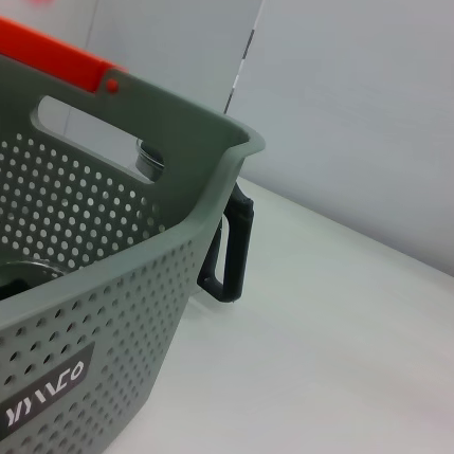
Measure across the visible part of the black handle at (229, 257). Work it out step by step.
Real size ~ 9.0 cm
Edge pixels: (214, 298), (252, 201)
Size in the image = sqrt((252 - 214)**2 + (298 - 201)**2) = 104 px
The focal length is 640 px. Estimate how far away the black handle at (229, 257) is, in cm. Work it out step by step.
Distance from the camera = focal length * real size / size in the image = 640 * 9.0 / 104 = 55.4 cm
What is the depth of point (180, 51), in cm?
78.4
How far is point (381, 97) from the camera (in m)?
0.890
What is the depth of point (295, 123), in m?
0.947
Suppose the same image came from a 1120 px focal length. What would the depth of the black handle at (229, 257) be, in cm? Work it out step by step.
Distance from the camera = focal length * real size / size in the image = 1120 * 9.0 / 104 = 96.9 cm
